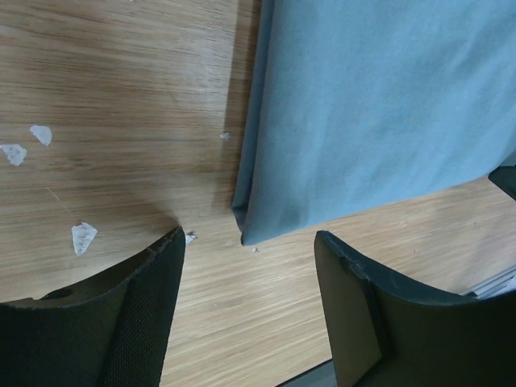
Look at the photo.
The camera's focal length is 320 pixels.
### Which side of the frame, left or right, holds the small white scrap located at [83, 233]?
left

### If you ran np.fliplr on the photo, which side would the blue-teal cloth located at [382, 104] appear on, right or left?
left

